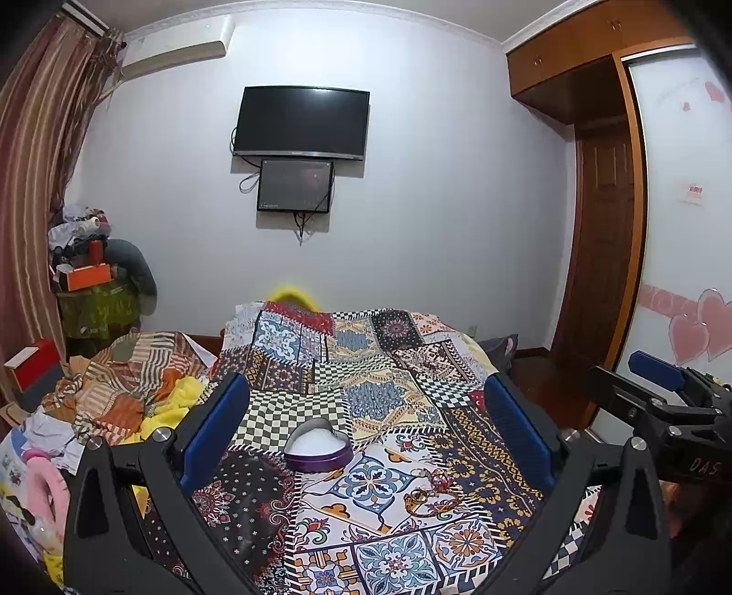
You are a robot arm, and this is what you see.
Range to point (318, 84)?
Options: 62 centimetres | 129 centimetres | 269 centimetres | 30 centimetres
129 centimetres
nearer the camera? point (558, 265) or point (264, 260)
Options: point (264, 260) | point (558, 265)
point (264, 260)
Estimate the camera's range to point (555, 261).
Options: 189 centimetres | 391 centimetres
189 centimetres
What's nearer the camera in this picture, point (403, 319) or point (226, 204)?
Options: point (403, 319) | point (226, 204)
point (403, 319)
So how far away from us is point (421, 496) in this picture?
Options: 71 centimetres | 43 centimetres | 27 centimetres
27 centimetres
